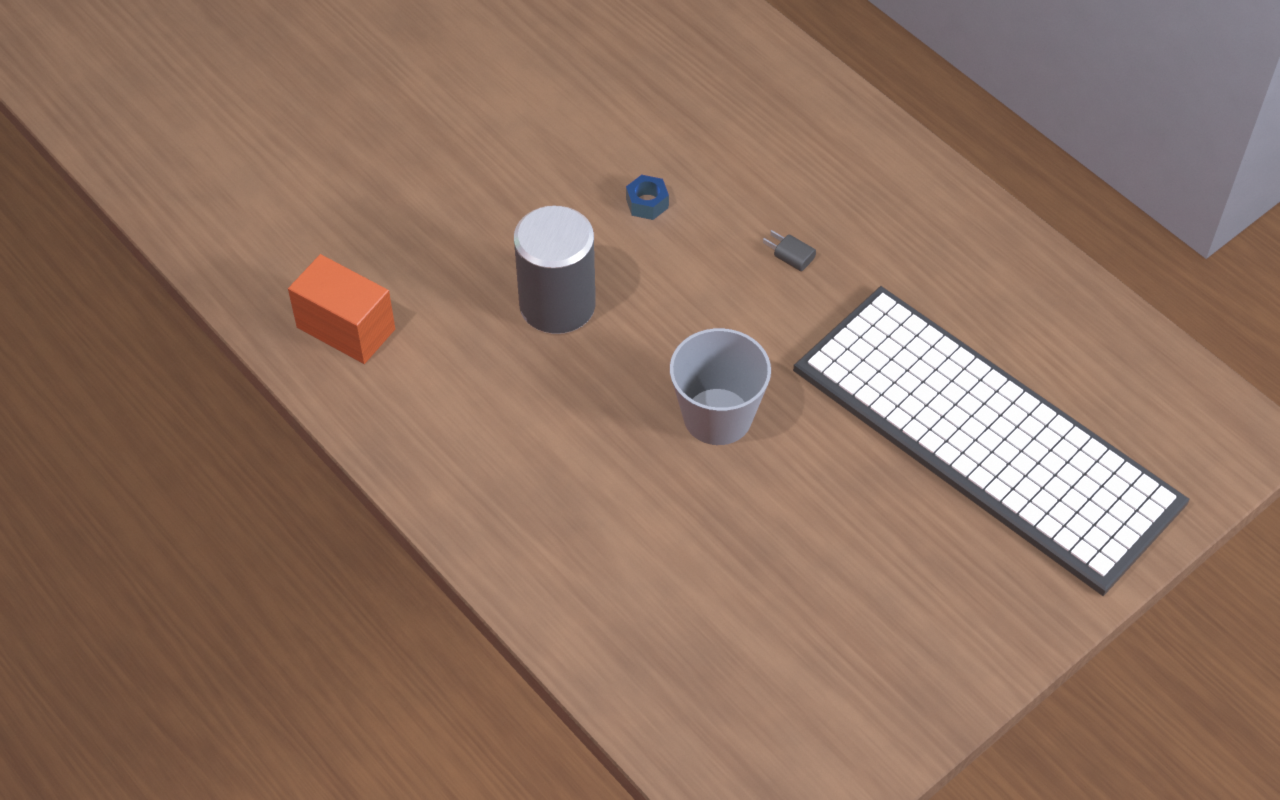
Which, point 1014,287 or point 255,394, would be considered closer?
point 1014,287

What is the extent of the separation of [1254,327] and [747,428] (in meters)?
1.360

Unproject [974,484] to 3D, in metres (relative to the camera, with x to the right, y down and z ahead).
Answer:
(0.302, 0.076, 1.834)

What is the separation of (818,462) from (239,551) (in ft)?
3.740

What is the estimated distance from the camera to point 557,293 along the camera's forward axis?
6.206 feet

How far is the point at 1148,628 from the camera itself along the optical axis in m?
2.680

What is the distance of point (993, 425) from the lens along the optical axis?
1867mm

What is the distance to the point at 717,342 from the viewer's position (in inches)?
73.42

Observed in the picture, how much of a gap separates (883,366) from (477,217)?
437mm

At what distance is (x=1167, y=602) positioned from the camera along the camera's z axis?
8.867 ft

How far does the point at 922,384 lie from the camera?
74.56 inches

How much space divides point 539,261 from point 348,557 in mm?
992

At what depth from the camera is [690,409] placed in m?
1.826

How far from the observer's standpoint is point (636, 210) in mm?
2024

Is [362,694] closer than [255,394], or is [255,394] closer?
[362,694]

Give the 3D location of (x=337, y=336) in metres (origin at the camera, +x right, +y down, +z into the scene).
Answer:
(-0.286, -0.060, 1.915)

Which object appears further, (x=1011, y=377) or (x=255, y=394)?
(x=255, y=394)
